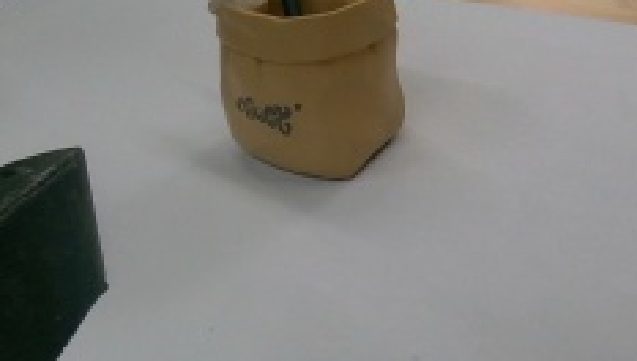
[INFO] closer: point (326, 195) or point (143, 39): Point (326, 195)
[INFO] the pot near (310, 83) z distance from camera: 240 millimeters
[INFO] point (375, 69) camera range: 248 millimeters
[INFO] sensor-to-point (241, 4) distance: 245 millimeters
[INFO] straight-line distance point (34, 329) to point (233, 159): 222 millimeters
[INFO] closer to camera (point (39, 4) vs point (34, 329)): Point (34, 329)
